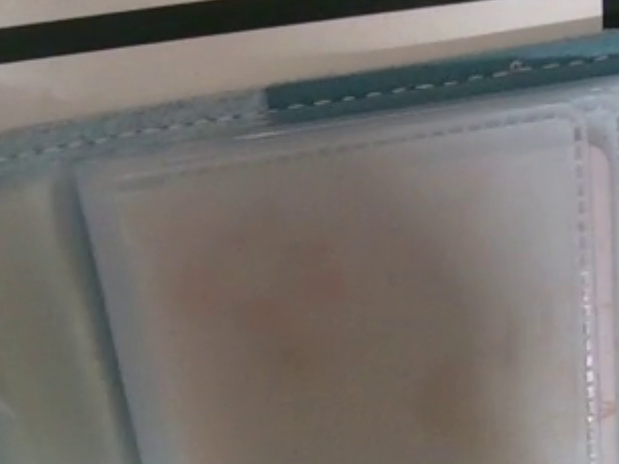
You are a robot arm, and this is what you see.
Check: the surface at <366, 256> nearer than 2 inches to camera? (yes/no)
no

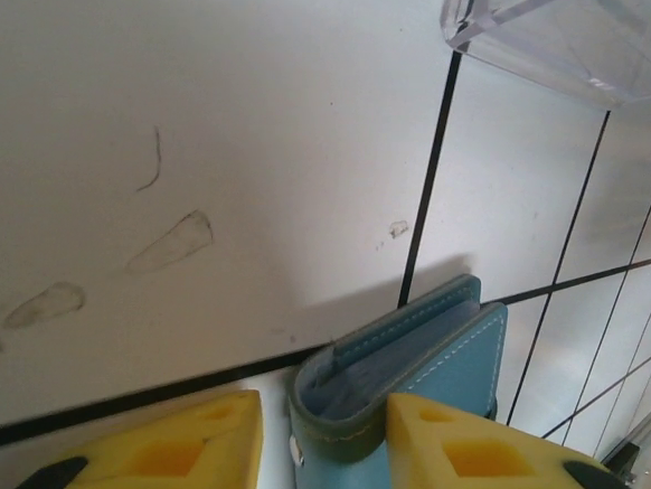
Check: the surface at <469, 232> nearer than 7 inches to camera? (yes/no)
yes

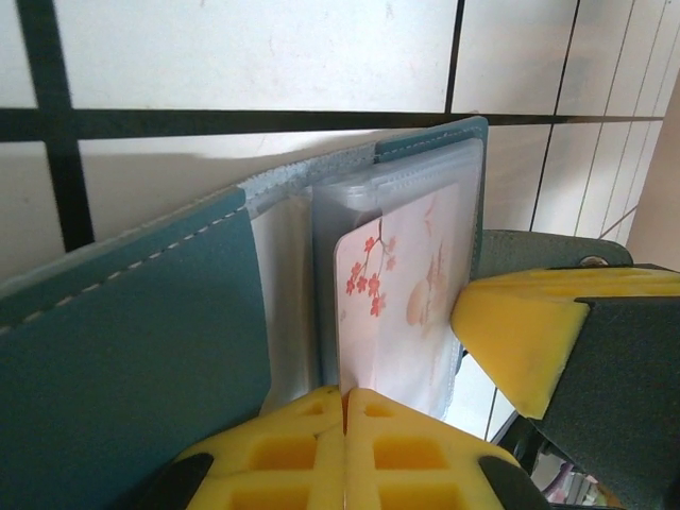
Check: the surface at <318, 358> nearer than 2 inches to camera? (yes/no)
no

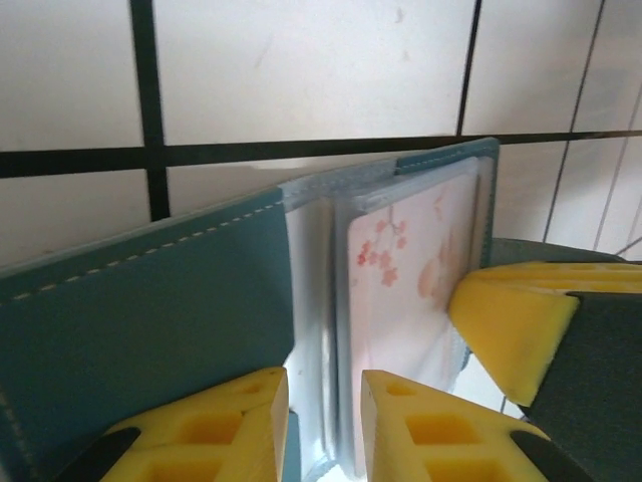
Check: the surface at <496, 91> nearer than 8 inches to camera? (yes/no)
yes

